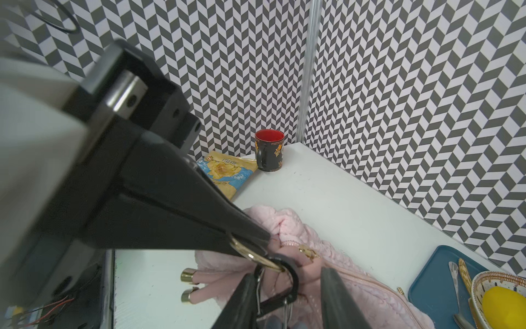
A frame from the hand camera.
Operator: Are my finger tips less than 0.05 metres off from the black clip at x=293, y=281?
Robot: yep
